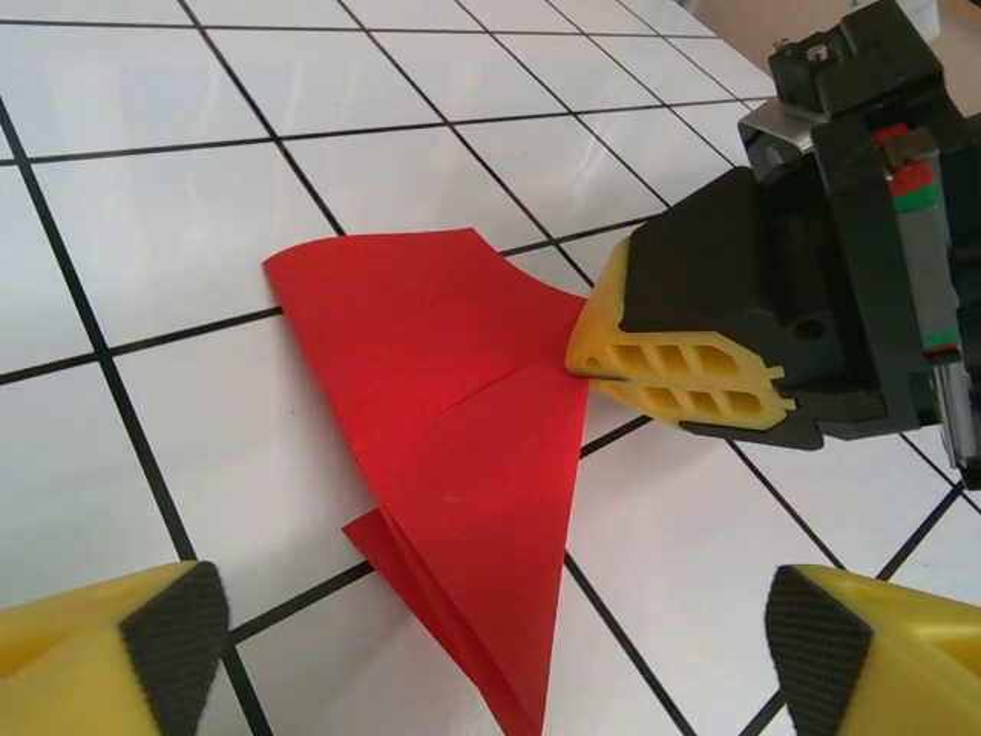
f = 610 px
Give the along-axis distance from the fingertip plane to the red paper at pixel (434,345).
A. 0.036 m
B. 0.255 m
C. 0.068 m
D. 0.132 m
D
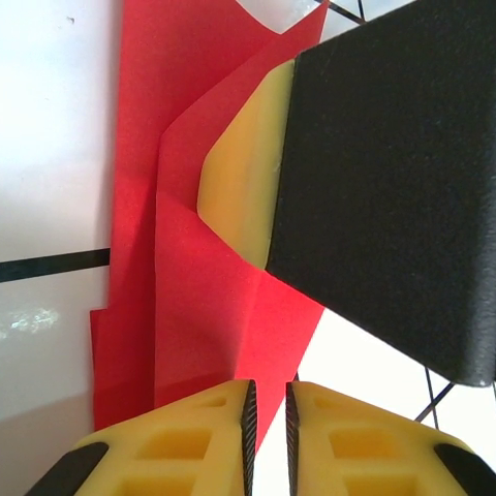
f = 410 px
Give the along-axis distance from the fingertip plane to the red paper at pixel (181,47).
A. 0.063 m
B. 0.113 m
A
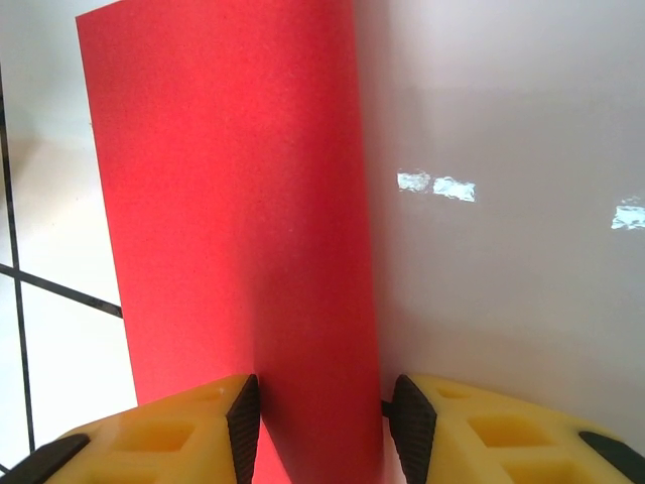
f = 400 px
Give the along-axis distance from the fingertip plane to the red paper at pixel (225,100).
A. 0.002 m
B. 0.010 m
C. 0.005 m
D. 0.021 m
D
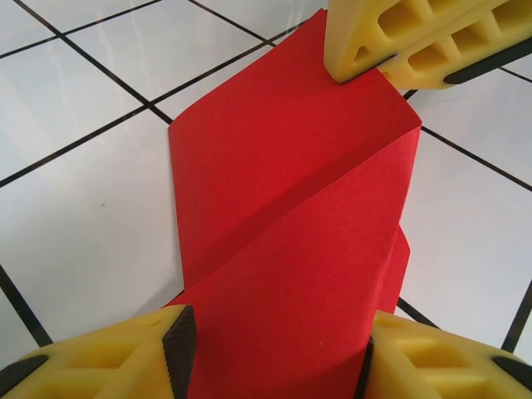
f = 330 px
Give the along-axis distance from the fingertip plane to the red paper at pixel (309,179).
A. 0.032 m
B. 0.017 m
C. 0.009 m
A
